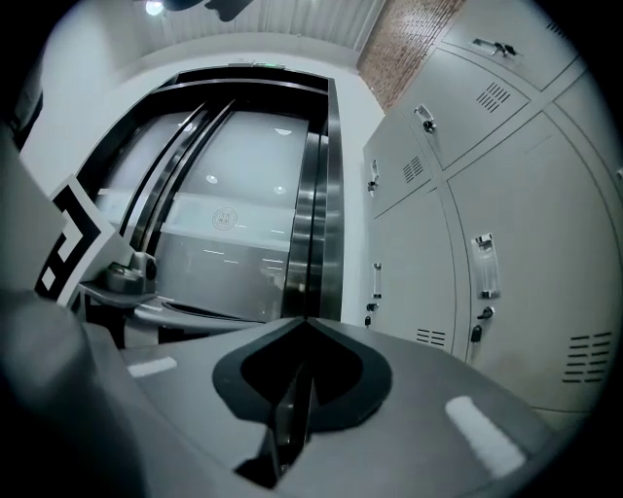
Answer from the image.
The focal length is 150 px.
How far back from the lens is pixel (184, 160), in cm?

61.3 centimeters

distance from camera to pixel (328, 306), in cm?

44.7 centimeters

what is distance of pixel (181, 216) to the camera
In cm, please.

61.4 centimeters

